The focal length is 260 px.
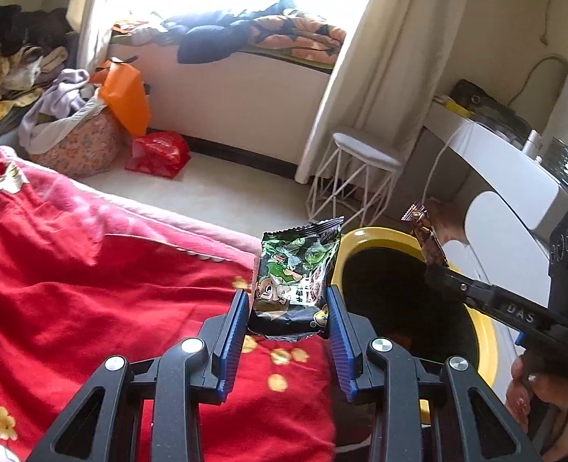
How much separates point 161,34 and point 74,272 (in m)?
1.506

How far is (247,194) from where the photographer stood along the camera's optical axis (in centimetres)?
129.1

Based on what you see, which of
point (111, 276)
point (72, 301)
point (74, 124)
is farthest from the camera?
point (74, 124)

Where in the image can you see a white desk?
[508, 185]

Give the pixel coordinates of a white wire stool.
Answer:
[362,177]

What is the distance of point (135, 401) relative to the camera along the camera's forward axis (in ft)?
0.196

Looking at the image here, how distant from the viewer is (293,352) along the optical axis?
21.4 centimetres

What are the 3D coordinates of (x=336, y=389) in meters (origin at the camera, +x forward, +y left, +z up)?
(0.227, -0.053, -0.161)

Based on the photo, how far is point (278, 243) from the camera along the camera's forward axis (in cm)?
13.8

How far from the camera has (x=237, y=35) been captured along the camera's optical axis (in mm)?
997

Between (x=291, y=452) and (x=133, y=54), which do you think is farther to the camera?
(x=133, y=54)

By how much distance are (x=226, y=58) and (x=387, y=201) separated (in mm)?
1055

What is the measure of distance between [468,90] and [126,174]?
69.92 inches

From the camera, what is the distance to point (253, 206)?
123.1 centimetres

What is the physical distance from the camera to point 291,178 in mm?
1508

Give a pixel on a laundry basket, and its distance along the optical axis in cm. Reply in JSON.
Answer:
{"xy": [80, 143], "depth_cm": 90.1}

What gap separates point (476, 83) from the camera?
0.946 metres

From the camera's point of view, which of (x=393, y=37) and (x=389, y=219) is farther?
(x=389, y=219)

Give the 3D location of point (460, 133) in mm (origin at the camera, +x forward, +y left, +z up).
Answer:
(775, -670, 372)

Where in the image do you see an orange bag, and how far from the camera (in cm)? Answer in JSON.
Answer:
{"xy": [126, 96], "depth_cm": 100.1}

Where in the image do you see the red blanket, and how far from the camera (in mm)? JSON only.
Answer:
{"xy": [71, 304], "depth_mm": 162}

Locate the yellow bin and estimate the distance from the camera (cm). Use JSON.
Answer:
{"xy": [483, 338], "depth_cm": 25.9}

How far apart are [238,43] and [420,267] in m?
1.259
